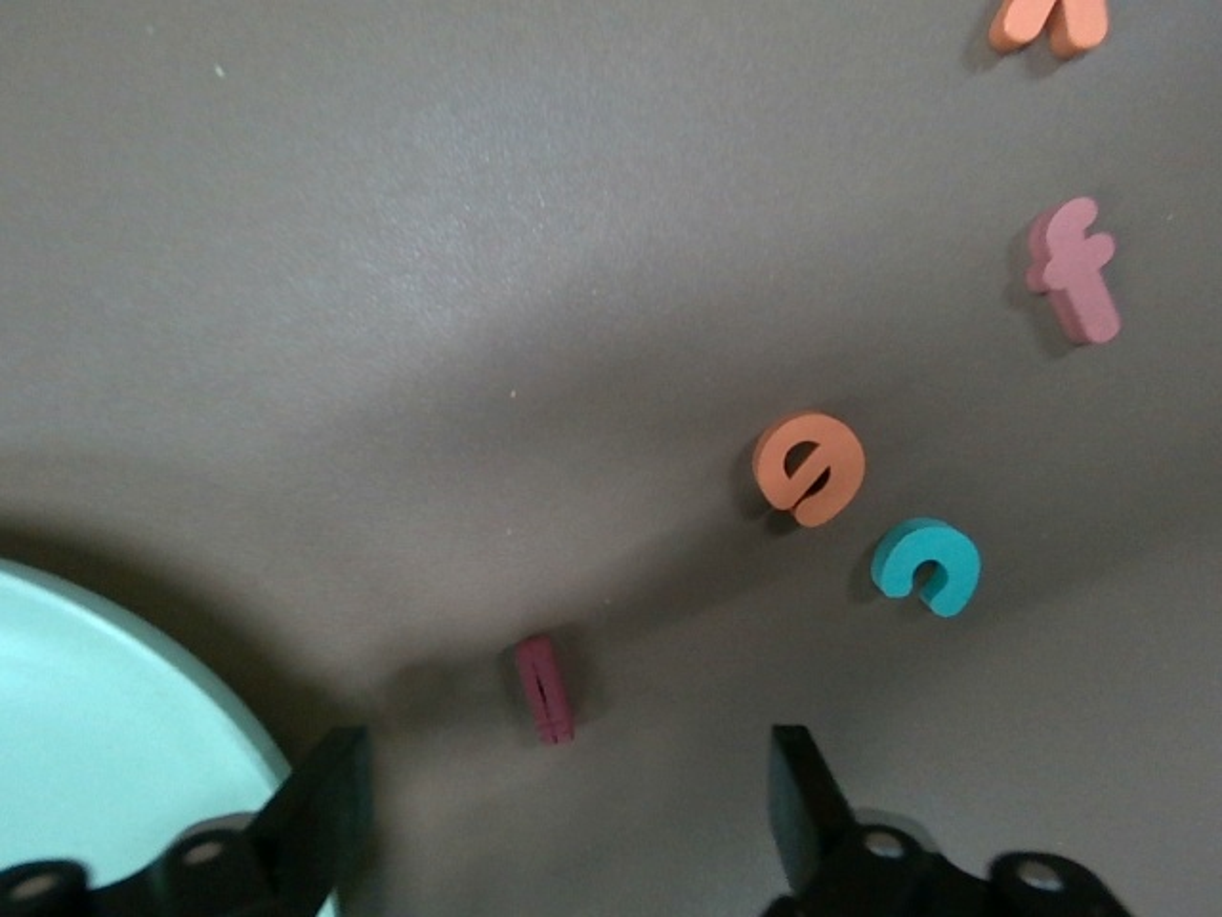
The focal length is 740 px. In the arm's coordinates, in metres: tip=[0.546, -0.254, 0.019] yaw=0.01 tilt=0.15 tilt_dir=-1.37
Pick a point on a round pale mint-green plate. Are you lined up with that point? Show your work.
Round pale mint-green plate: pixel (128, 746)
Spot straight below the gripper: (573, 693)
Error right in the picture ~ -0.109 m
Error up in the picture ~ -0.007 m
Picture right, in the arm's axes = (cos(yaw), sin(yaw)) = (cos(0.01), sin(0.01)) = (1.000, 0.010)
Picture up, in the arm's axes = (-sin(yaw), cos(yaw)) = (-0.010, 1.000)
Move = error right * picture right + error up * picture up = -0.109 * (1.000, 0.010) + (-0.007) * (-0.010, 1.000) = (-0.109, -0.008) m
Goal = tip + move = (0.546, -0.254) + (-0.109, -0.008) = (0.437, -0.262) m
Length of the move = sqrt((-0.109)**2 + (-0.008)**2) = 0.109 m
Lined up (within 0.02 m)? 0.109 >= 0.02, so no
